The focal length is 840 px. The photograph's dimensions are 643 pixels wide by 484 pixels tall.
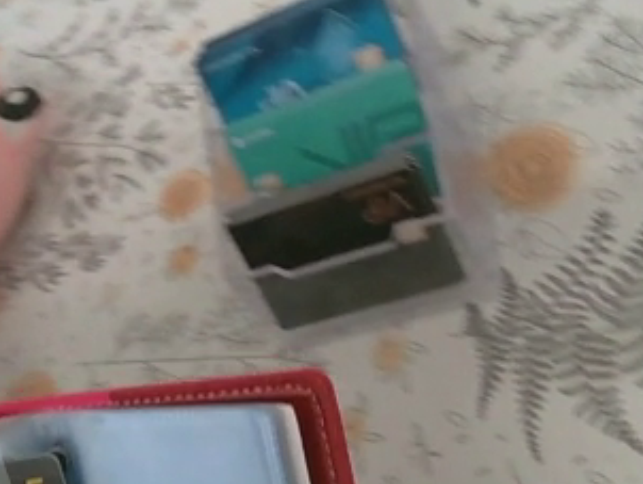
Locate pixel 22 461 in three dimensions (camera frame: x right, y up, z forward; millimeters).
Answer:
(-70, -51, 198)

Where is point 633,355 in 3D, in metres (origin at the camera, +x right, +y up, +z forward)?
(0.114, -0.041, 0.300)

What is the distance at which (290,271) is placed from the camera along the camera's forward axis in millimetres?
345

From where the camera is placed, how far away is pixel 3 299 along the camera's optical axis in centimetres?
49.5

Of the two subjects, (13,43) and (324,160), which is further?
(13,43)

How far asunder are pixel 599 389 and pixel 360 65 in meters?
0.16

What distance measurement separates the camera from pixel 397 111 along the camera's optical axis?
33.3 centimetres

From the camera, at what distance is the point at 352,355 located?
36.2 centimetres

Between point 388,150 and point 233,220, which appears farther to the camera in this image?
point 233,220

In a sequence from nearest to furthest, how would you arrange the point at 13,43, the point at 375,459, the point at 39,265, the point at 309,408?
the point at 309,408
the point at 375,459
the point at 39,265
the point at 13,43

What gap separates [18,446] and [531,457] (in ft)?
0.61

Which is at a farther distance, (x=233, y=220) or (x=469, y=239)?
(x=233, y=220)

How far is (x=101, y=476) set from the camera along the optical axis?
0.20 metres

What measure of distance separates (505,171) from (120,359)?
0.21m

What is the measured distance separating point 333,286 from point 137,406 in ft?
0.54

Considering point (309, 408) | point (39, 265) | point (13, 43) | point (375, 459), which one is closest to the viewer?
point (309, 408)

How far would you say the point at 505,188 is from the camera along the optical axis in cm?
35.2

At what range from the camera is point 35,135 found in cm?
49.0

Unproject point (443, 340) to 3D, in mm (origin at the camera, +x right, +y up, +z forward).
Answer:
(50, -40, 342)

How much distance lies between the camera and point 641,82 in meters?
0.34

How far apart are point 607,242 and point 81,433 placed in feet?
0.70

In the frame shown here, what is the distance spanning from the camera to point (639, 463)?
286 millimetres

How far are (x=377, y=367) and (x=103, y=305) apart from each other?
17.1cm
